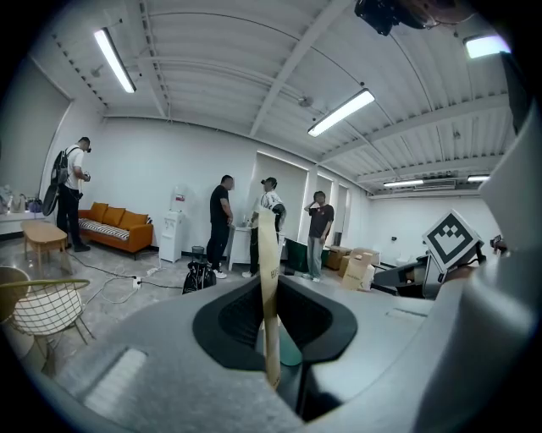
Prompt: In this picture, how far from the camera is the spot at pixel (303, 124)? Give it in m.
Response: 2.154 metres

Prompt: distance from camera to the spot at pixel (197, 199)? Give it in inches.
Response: 91.9 inches

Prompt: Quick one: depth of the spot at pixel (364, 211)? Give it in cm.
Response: 430.9 centimetres

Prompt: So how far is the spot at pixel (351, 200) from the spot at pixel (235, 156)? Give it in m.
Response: 3.966 metres

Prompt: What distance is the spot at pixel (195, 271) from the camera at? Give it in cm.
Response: 116.6 centimetres

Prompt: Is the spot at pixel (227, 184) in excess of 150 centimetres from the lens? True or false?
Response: true

